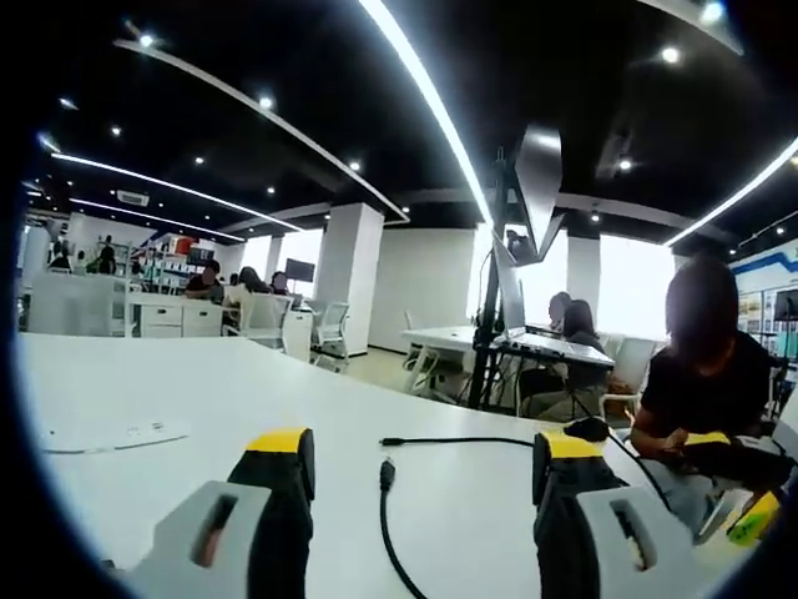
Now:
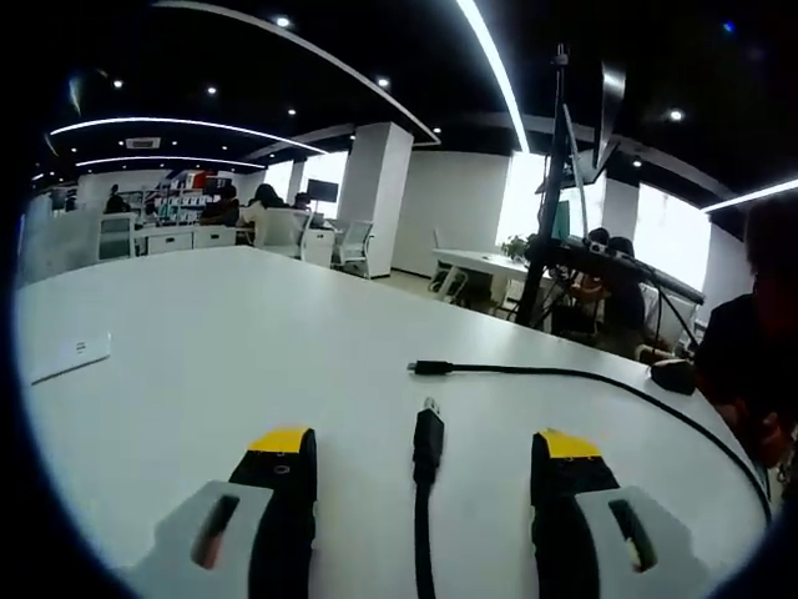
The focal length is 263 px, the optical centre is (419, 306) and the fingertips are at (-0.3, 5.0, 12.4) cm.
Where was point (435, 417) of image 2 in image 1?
[390, 464]
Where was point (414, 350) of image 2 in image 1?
[384, 432]
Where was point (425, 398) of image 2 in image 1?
[389, 459]
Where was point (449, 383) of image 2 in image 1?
[404, 450]
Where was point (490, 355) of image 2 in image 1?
[436, 431]
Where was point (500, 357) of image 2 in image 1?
[442, 432]
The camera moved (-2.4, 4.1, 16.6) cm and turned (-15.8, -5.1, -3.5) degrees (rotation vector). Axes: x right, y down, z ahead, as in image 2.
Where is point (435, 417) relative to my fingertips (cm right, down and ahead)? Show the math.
In image 1: (390, 464)
Lens distortion: too large to triangulate
Depth by eye ≈ 13.3 cm
Right of the camera ≈ 0.9 cm
Down from the camera ≈ 6.0 cm
From the fingertips = (right, down, depth) - fingertips = (0.9, 6.0, 13.3) - (-0.3, 5.0, 12.4) = (1.2, 1.0, 0.9) cm
Between the fingers? maybe
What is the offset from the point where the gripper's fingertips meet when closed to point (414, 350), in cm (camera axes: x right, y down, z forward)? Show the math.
In image 1: (384, 432)
Lens distortion: small
Corrected for the turn = (384, 432) rotated by (15.8, 5.1, 3.5) degrees = (405, 349)
Disparity in x = 405 - 414 = -9 px, too small to triangulate
Depth by eye ≈ 24.8 cm
Right of the camera = (x - centre x) * depth / focal length = (414 - 419) * 24.8 / 263 = -0.5 cm
Down from the camera = (y - centre y) * depth / focal length = (350 - 306) * 24.8 / 263 = 4.1 cm
From the fingertips = (right, down, depth) - fingertips = (-0.5, 4.1, 24.8) - (-0.3, 5.0, 12.4) = (-0.2, -0.9, 12.4) cm
Between the fingers? no
